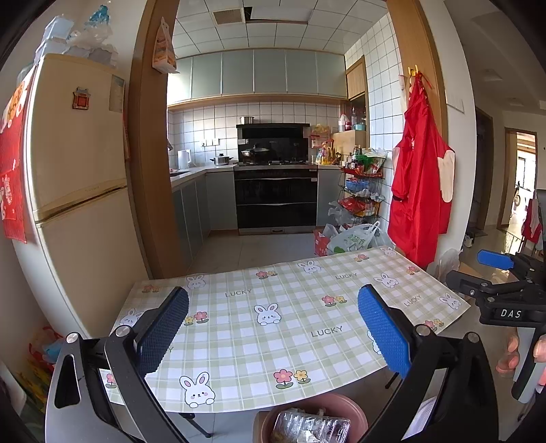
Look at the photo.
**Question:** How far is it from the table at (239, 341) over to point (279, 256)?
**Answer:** around 4.9 ft

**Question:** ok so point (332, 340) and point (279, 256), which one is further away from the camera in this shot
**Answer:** point (279, 256)

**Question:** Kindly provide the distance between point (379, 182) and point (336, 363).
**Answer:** around 5.5 ft

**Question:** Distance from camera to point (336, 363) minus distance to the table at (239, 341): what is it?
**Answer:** around -0.3 ft

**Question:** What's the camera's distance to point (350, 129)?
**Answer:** around 6.7 ft

